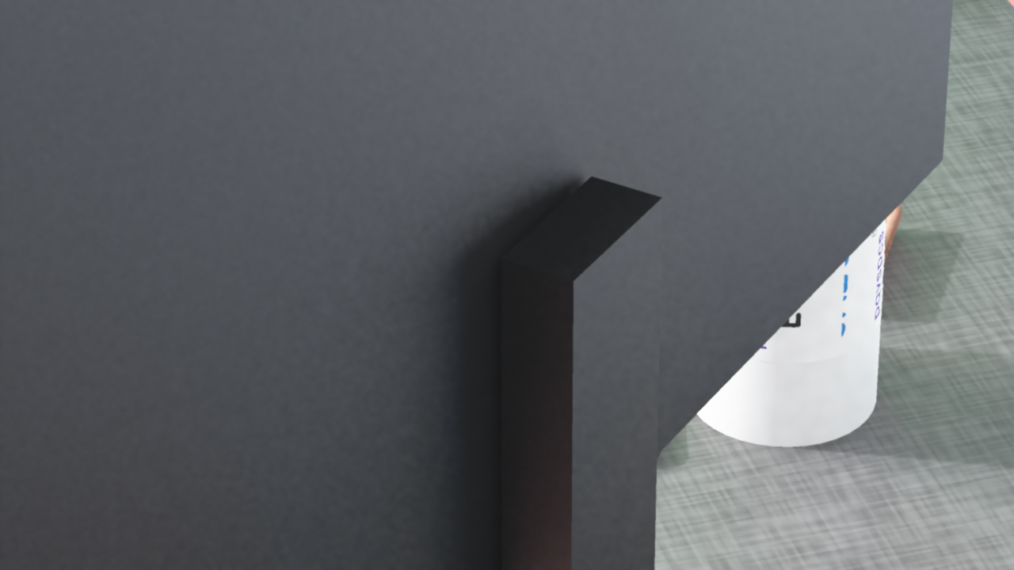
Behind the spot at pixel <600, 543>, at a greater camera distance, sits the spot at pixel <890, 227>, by 0.45 metres.
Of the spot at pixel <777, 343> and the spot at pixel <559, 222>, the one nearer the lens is the spot at pixel <559, 222>.
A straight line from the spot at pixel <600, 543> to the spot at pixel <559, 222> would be 0.11 metres long.
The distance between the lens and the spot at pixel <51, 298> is 1.02 metres.
